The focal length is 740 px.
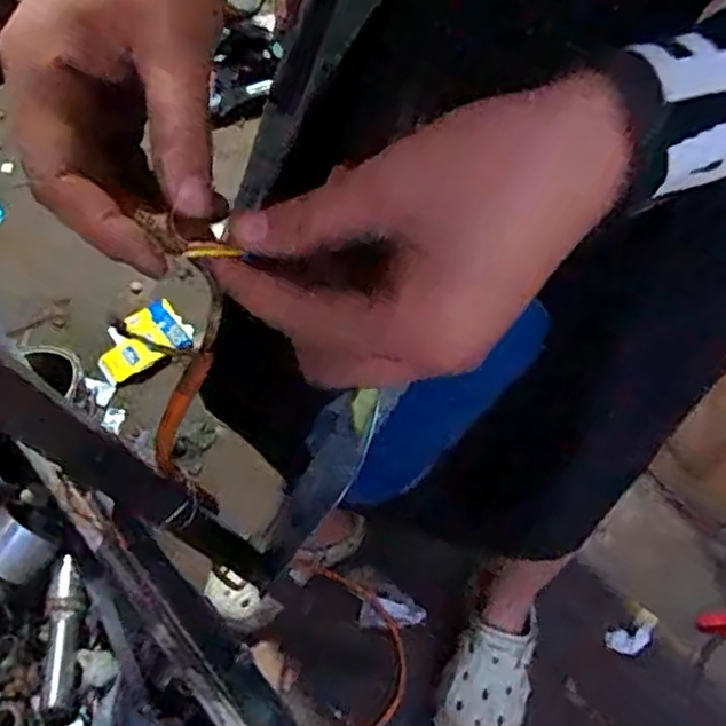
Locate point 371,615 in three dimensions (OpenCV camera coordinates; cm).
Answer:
(0.8, 36.5, 107.4)

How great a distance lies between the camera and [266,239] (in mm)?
242

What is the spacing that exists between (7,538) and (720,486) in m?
0.985

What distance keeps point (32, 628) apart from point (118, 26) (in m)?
0.297

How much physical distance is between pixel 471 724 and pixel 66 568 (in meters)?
0.740

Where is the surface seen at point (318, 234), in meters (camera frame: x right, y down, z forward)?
(-0.015, -0.041, 0.237)

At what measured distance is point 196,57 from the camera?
24.6 centimetres

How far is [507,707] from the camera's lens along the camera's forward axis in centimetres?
98.7

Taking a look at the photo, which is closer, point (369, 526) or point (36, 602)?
point (36, 602)

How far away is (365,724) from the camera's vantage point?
102.2cm

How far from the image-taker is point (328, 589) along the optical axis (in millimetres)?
1086

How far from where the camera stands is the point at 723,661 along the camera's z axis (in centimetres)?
115.3

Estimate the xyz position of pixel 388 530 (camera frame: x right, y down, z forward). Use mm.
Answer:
(34, 254, 1128)

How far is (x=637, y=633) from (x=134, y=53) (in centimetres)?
110.3

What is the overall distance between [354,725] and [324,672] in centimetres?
7.9

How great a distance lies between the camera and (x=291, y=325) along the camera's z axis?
24.5 cm

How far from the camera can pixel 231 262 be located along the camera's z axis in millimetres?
244

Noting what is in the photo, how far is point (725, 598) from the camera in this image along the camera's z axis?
1.201 metres

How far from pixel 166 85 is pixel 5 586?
0.901 feet
